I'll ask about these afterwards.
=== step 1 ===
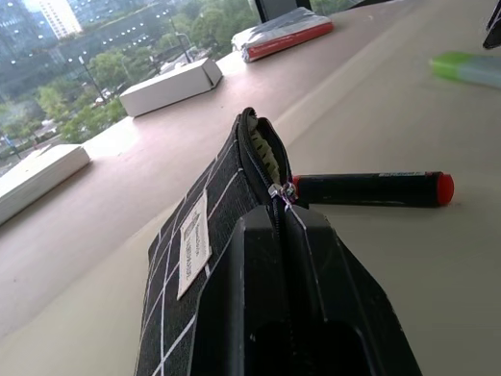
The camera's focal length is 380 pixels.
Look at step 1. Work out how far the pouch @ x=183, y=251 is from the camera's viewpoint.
165 mm
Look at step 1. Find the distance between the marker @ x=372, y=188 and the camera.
216 mm
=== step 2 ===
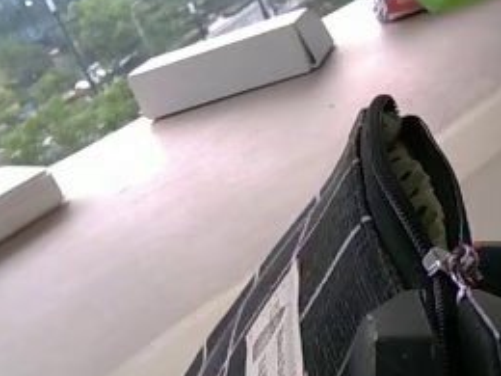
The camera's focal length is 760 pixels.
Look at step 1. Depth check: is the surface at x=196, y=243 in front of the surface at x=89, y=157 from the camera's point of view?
Yes
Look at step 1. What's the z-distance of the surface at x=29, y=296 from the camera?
296 mm
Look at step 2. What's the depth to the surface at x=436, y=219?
132 mm
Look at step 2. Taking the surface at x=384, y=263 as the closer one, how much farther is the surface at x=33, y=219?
455 mm
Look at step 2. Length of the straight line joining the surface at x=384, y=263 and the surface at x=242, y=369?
63 mm
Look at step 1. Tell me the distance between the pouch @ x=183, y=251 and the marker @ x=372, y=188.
113 mm
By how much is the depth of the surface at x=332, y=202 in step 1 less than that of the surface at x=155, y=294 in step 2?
142 mm
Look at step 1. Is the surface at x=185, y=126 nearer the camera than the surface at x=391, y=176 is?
No
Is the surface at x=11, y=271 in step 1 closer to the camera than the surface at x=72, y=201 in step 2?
Yes
